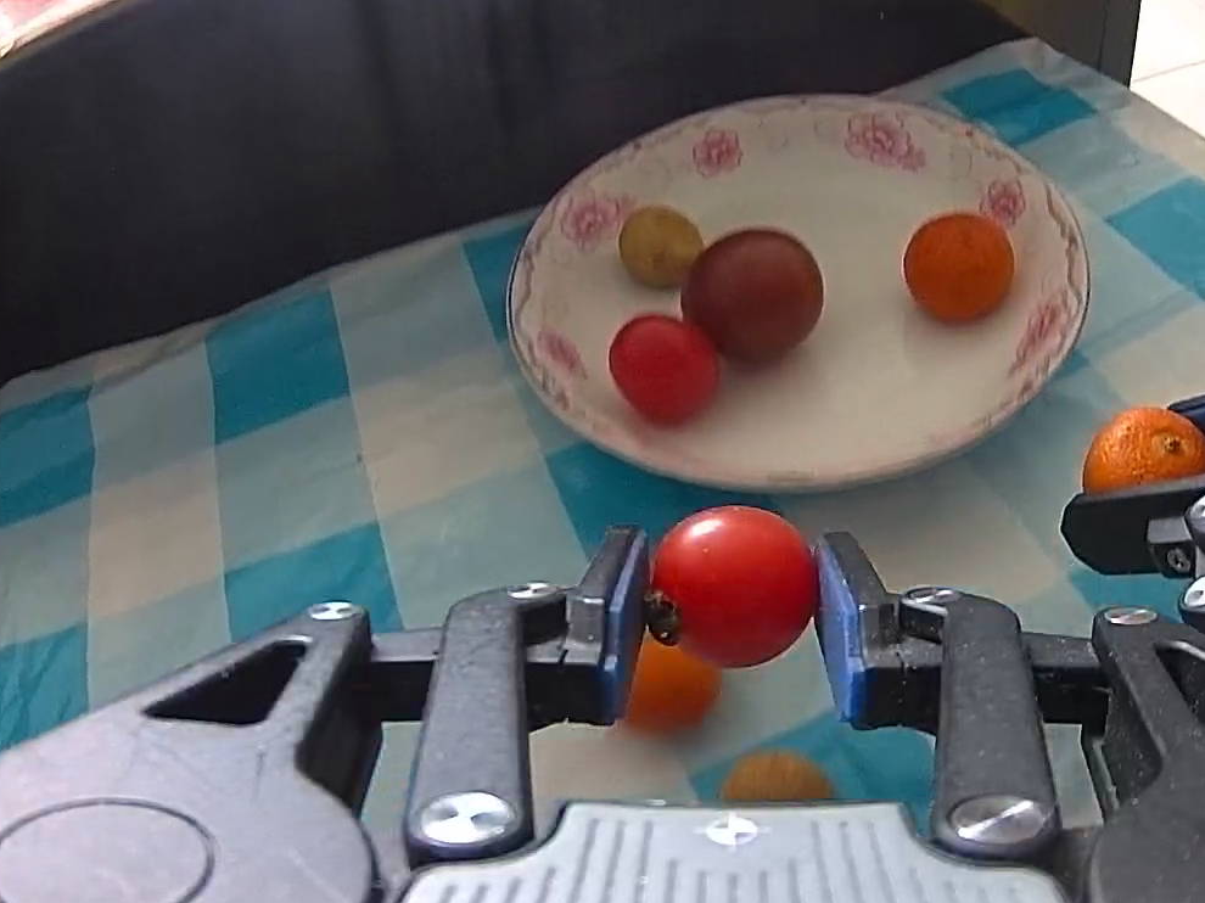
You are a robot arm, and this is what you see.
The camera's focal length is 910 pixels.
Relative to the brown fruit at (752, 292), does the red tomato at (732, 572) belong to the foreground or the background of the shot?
The foreground.
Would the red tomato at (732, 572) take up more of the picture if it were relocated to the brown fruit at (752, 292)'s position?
No.
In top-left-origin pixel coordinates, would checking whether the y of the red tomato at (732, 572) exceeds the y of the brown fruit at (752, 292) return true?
Yes.
